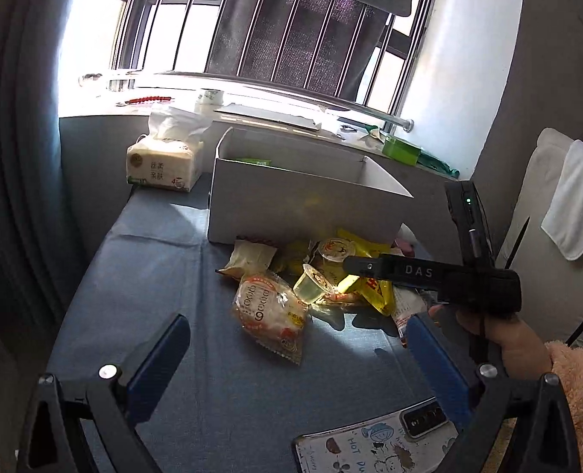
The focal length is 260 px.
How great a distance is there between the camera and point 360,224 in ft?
1.21

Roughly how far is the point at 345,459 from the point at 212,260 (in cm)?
26.7

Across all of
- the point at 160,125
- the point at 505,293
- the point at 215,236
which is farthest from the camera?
the point at 160,125

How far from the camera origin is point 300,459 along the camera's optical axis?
0.14 metres

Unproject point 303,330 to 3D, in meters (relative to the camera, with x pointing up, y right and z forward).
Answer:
(-0.099, 0.013, 0.265)

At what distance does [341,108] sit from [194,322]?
38.14 inches

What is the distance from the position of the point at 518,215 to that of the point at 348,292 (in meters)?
0.76

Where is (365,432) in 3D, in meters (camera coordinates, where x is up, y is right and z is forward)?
(-0.162, 0.060, 0.166)

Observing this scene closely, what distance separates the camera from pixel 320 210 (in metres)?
0.35

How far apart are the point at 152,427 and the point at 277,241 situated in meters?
0.28

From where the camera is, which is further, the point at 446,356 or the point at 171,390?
the point at 171,390

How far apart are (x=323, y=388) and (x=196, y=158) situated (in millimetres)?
423

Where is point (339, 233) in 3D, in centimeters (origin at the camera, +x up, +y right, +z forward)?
(0.4, 6.7, 36.8)

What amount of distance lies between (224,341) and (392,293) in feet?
0.63

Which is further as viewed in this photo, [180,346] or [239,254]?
[239,254]

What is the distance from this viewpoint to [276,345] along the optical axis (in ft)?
0.73

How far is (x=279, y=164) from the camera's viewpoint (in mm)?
504

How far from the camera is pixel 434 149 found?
2.809 feet

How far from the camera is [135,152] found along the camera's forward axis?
395 mm

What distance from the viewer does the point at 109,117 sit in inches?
16.75

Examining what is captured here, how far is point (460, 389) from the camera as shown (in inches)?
2.35

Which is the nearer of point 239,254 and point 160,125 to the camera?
point 239,254

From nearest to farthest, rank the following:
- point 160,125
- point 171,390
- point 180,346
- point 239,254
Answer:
1. point 180,346
2. point 171,390
3. point 239,254
4. point 160,125
